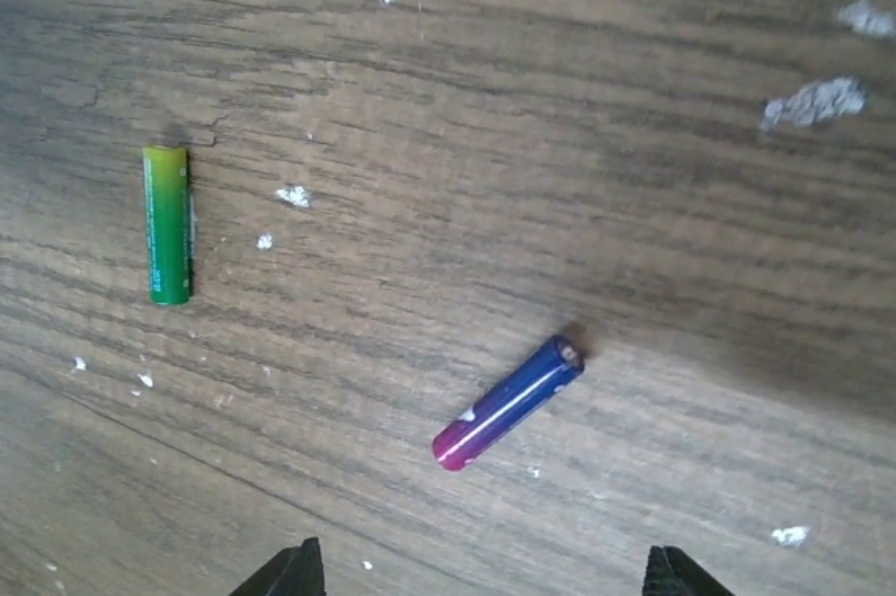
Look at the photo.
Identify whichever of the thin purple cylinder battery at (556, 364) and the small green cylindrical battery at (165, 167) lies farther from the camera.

The small green cylindrical battery

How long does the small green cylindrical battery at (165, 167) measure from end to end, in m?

About 0.042m

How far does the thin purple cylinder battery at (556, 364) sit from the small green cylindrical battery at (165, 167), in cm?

About 11.6cm

